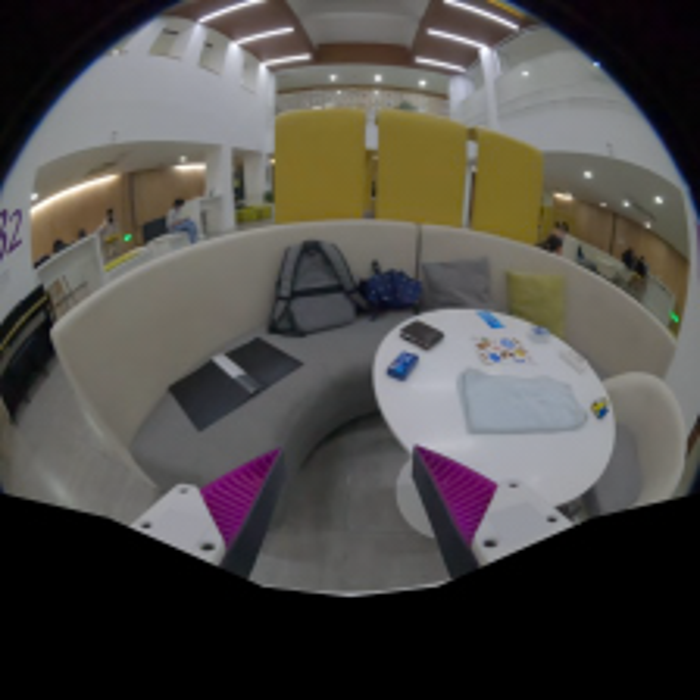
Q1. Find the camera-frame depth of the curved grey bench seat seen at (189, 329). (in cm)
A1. The curved grey bench seat seen at (189, 329) is at a depth of 98.8 centimetres.

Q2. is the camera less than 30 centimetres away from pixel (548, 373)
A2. no

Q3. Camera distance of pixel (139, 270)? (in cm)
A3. From the viewpoint of this photo, pixel (139, 270) is 71.7 centimetres away.

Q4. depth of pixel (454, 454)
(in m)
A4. Relative to the camera, pixel (454, 454) sits at a depth of 0.488 metres.

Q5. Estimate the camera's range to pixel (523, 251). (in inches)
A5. Pixel (523, 251) sits 52.8 inches from the camera.

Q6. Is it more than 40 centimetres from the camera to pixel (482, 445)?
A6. yes

